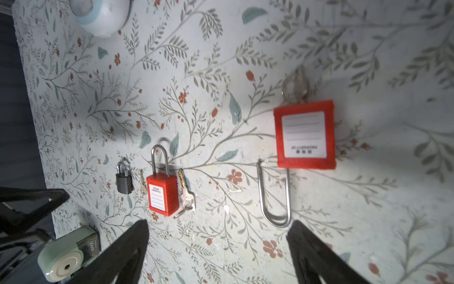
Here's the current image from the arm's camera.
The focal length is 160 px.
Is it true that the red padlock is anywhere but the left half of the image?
yes
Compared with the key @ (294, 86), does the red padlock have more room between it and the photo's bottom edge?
no
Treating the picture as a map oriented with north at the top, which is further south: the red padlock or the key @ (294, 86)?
the red padlock
